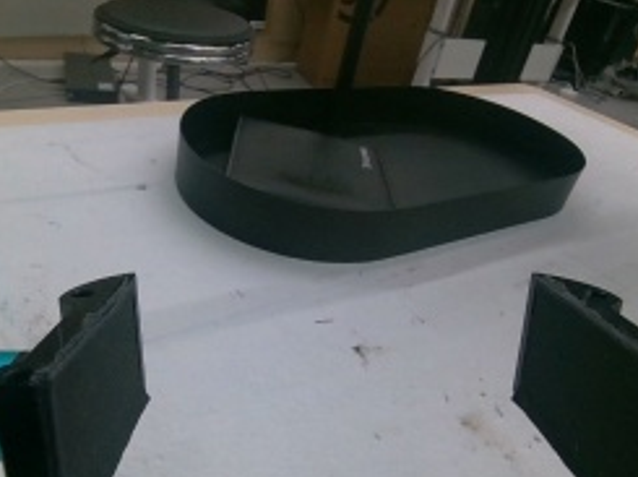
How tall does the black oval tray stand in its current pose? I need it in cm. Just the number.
3.1

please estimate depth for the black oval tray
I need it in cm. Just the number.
33.4

